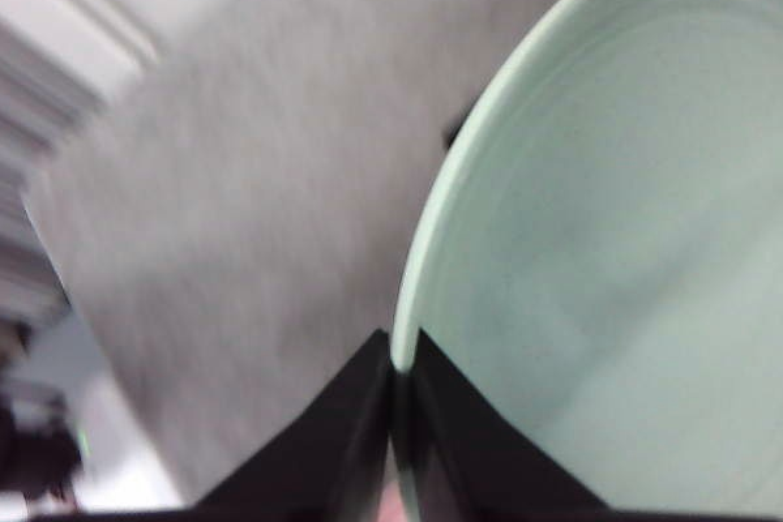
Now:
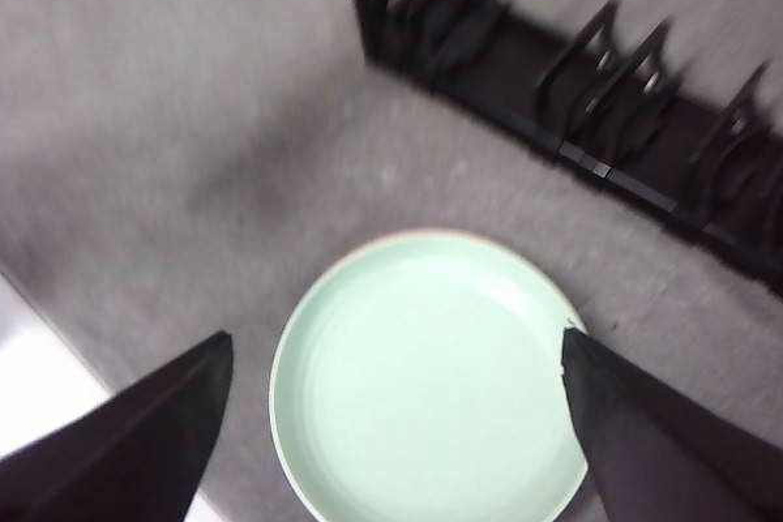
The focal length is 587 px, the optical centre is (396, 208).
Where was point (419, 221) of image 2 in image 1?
hidden
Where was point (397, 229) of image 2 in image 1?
hidden
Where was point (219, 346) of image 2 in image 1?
on the gripper
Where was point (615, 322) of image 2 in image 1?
out of view
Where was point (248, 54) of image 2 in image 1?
[344, 162]
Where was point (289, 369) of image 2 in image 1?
out of view
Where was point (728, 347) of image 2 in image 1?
out of view
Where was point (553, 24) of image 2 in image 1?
hidden
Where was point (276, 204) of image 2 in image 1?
hidden
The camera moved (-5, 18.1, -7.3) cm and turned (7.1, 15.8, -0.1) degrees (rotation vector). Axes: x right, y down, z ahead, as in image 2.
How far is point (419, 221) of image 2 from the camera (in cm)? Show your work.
Match in image 1: hidden, so can't triangulate
Depth by eye ~ 47.1 cm
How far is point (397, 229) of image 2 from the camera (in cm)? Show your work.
Match in image 1: hidden, so can't triangulate
Depth by eye ~ 47.0 cm
